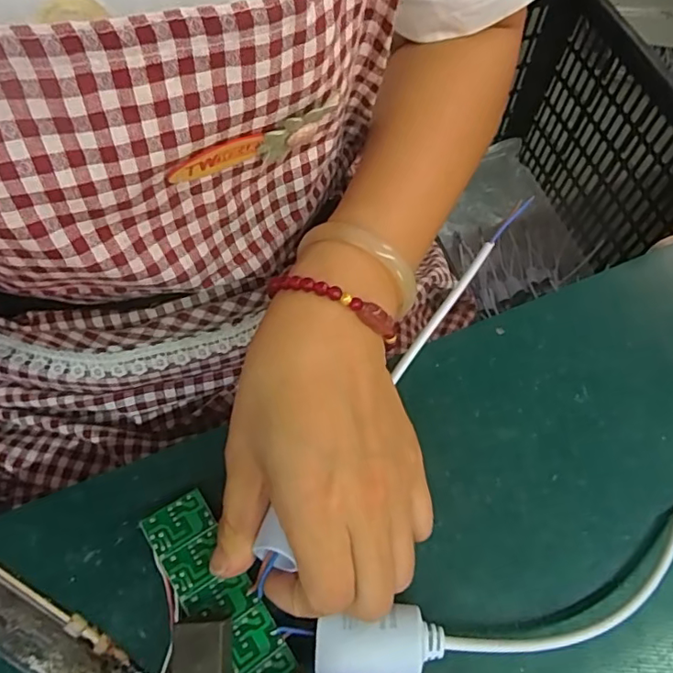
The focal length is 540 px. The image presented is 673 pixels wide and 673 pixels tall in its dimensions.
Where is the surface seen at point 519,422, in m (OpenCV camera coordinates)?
(0.094, 0.044, 0.273)

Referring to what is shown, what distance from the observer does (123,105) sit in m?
0.175

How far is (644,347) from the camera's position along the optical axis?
0.286 metres

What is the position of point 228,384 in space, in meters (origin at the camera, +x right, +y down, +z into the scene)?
(-0.071, 0.032, 0.359)

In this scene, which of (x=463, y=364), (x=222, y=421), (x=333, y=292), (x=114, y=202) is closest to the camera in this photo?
(x=114, y=202)

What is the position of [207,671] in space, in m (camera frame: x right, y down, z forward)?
(-0.048, 0.126, 0.205)

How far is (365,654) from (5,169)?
0.711ft

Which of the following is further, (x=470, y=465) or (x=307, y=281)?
(x=470, y=465)

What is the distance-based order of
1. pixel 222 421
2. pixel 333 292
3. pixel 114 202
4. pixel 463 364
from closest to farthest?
pixel 114 202
pixel 333 292
pixel 463 364
pixel 222 421

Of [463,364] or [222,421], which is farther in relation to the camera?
[222,421]

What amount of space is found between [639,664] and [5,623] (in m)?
0.247

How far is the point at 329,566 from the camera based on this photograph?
198 millimetres

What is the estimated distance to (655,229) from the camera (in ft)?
2.882

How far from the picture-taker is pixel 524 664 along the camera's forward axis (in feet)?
0.760

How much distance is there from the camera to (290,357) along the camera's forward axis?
0.697 ft

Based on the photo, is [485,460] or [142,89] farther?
[485,460]

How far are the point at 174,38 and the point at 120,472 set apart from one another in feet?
0.628

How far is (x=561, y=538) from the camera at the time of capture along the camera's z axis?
0.249 m

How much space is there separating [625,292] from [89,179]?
0.271 meters

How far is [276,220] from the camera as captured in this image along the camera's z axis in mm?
281

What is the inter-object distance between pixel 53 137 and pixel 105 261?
0.183 feet

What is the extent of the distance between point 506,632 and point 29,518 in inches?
8.66

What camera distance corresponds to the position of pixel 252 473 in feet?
0.717
